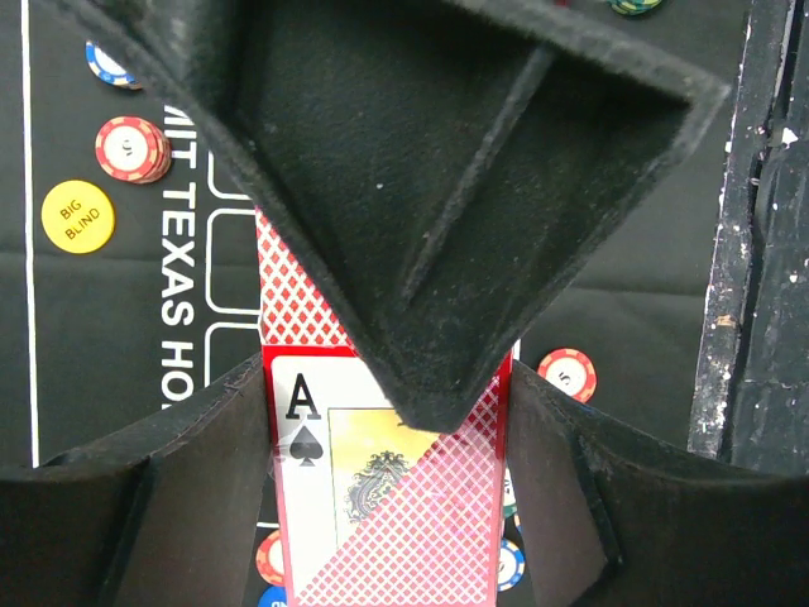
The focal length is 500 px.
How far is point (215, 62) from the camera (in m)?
0.057
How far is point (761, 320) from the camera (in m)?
0.353
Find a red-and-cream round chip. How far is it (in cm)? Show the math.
Position in the image: (565, 367)
Opposite edges: (547, 354), (594, 387)
Size in pixels = sqrt((594 - 547)^2 + (387 - 354)^2) = 57 px
Real size: about 4.1 cm
Depth = focal length * real size / size in pixels = 500 * 4.1 / 57 = 36.0 cm
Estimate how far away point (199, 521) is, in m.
0.086
